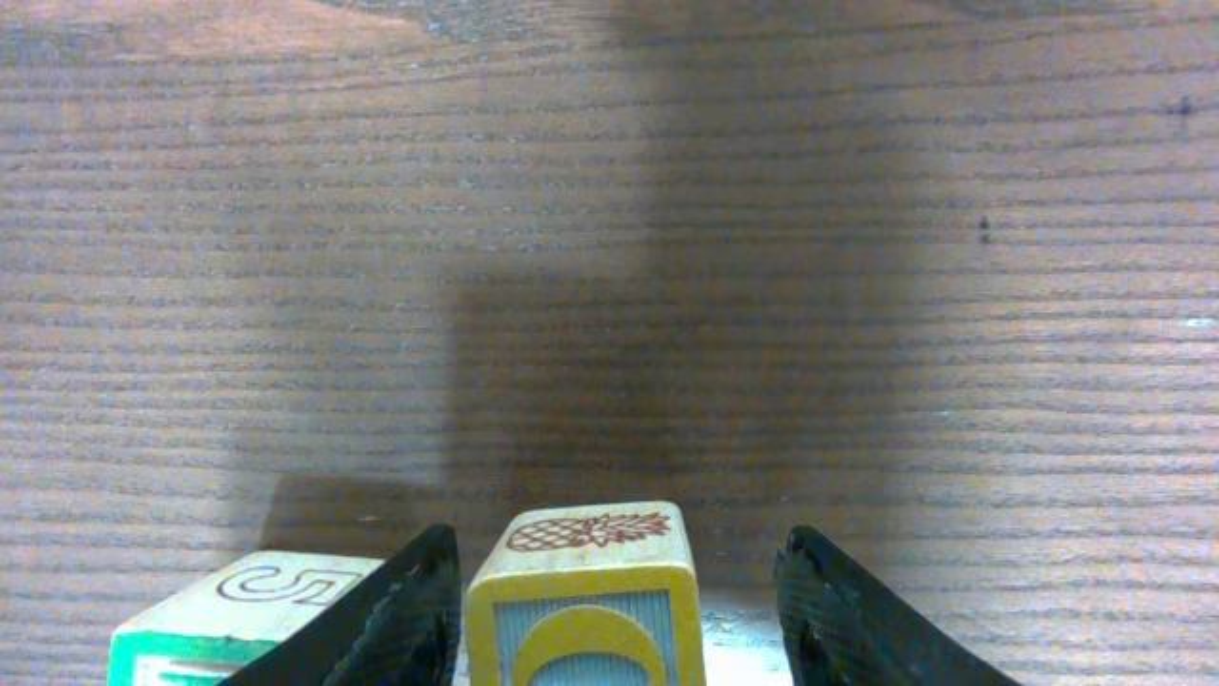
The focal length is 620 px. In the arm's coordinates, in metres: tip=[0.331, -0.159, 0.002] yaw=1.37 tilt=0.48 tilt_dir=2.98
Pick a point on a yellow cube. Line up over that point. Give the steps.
Yellow cube: at (581, 603)
Spot straight below the gripper: (608, 563)
Gap right in the image ≈ -0.002 m
Gap up in the image ≈ 0.002 m
Image right, in the arm's axes = (cos(yaw), sin(yaw)) = (cos(1.37), sin(1.37)) = (0.199, 0.980)
Image up, in the arm's axes = (-sin(yaw), cos(yaw)) = (-0.980, 0.199)
Move = gap right × image right + gap up × image up = -0.002 × (0.199, 0.980) + 0.002 × (-0.980, 0.199) = (-0.002, -0.002) m
Goal = tip + move = (0.331, -0.159) + (-0.002, -0.002) = (0.329, -0.161) m
Length of the move = √((-0.002)² + (-0.002)²) = 0.003 m
Lined up before the move (within 0.02 m)? 0.003 < 0.02, so yes
